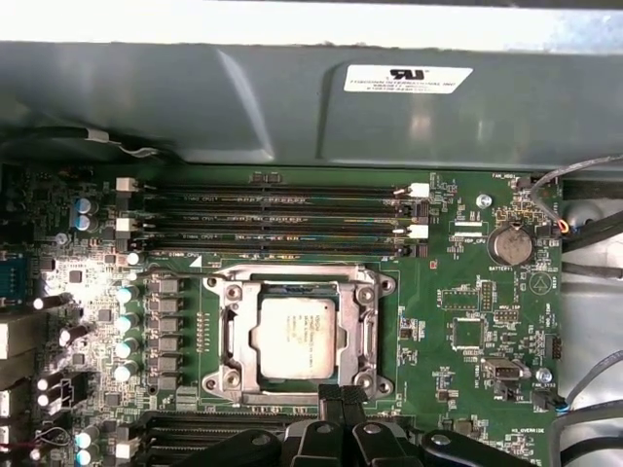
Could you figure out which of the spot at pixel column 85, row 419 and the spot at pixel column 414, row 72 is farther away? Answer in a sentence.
The more distant is the spot at pixel column 85, row 419.
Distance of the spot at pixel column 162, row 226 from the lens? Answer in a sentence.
The spot at pixel column 162, row 226 sits about 0.206 metres away.
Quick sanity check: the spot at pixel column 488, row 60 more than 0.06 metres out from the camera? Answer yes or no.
yes
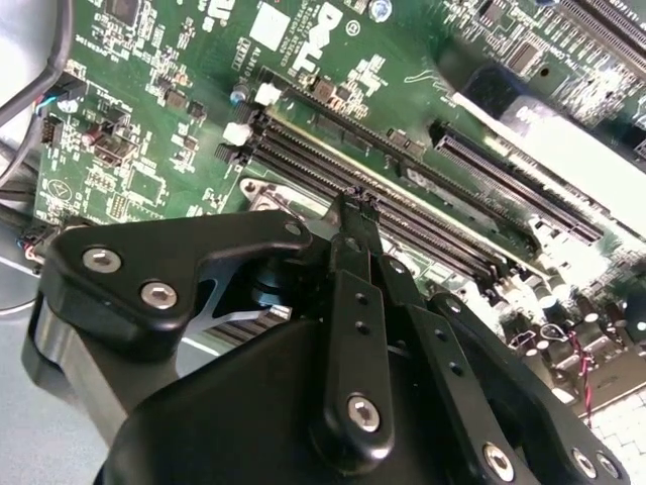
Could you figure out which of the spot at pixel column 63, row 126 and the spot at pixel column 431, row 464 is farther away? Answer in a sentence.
The more distant is the spot at pixel column 63, row 126.
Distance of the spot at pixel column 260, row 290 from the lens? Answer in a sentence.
The spot at pixel column 260, row 290 sits about 0.108 metres away.
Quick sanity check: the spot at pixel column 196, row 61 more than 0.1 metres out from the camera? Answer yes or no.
yes
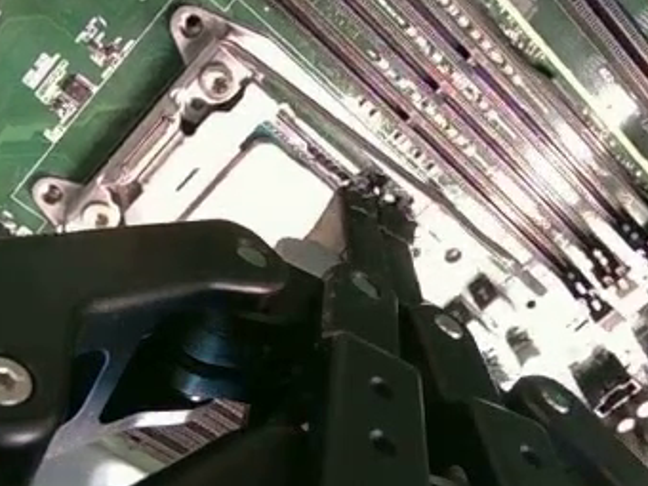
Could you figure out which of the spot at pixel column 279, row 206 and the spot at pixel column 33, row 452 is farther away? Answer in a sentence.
The more distant is the spot at pixel column 279, row 206.
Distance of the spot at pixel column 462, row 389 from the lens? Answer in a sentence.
The spot at pixel column 462, row 389 sits about 0.109 metres away.
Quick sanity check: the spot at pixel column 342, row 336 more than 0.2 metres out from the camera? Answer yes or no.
no
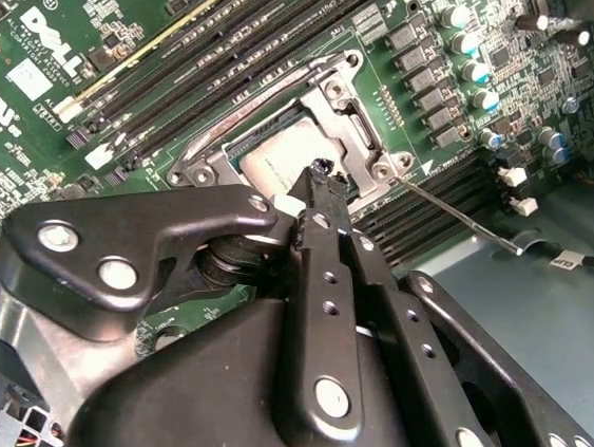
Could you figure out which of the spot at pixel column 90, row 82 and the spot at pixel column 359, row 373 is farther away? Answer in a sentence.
The more distant is the spot at pixel column 90, row 82.
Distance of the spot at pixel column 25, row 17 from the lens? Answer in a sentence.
The spot at pixel column 25, row 17 sits about 0.154 metres away.
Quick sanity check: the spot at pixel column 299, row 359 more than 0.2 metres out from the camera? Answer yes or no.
no
